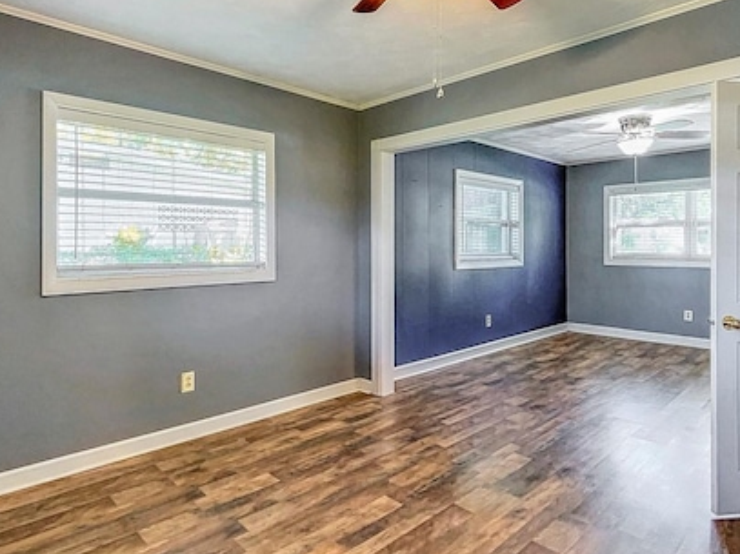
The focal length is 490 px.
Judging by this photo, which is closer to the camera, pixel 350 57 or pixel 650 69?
pixel 650 69

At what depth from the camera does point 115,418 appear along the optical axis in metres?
2.99

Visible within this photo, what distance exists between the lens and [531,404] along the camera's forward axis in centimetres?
407

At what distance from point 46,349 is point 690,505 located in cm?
349

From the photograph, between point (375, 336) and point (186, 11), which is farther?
point (375, 336)

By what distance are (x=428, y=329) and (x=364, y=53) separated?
2.91 meters

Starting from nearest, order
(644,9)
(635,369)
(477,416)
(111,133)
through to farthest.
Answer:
(644,9) < (111,133) < (477,416) < (635,369)

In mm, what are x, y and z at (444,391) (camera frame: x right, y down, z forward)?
(661, 1002, 4423)

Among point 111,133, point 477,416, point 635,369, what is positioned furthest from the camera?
point 635,369

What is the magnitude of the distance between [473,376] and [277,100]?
3166 mm

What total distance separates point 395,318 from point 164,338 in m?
2.15

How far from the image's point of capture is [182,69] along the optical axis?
3147 millimetres

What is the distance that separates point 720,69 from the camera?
233cm

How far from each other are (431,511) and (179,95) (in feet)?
9.54

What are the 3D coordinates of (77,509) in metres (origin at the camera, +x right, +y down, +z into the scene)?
(-1.45, 1.14, 2.48)

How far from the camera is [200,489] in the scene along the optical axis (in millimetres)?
2677

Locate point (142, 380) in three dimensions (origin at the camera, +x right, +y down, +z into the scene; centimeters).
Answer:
(-143, 64, 308)

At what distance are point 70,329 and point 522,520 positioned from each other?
2.61m

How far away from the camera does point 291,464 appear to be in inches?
117

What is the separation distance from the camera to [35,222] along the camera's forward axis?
2.63m

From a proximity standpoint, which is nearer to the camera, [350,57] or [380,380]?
[350,57]

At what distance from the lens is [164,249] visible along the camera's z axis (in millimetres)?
3168

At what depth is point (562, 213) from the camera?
724cm
